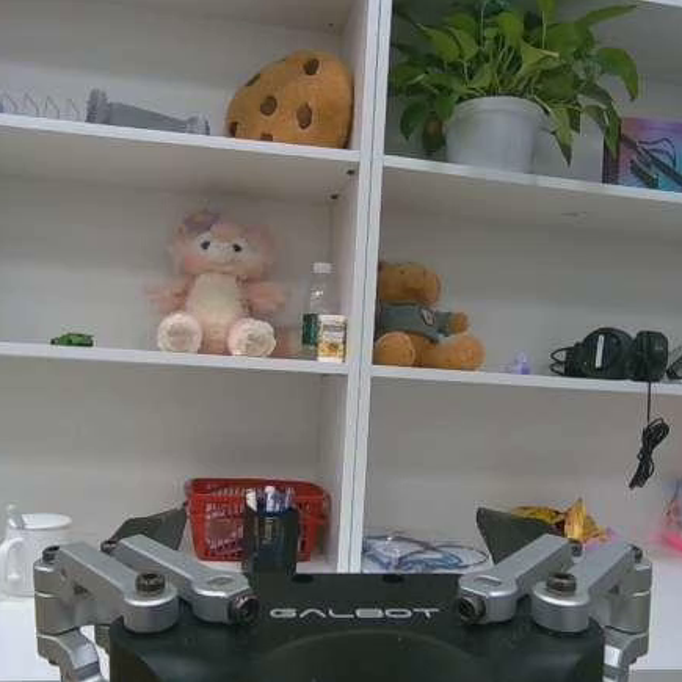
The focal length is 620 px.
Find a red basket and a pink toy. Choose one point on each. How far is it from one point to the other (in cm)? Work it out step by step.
Red basket: pixel (214, 499), depth ≈ 101.9 cm
Pink toy: pixel (221, 256), depth ≈ 107.7 cm
Gap across the image ≈ 41.4 cm
Depth gap = 107.7 − 101.9 = 5.8 cm
Distance = √(gap across the image² + depth gap²) = √(41.4² + 5.8²) = 41.8 cm
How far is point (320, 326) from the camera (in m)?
1.025
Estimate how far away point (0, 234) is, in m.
1.140
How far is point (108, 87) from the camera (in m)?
1.171
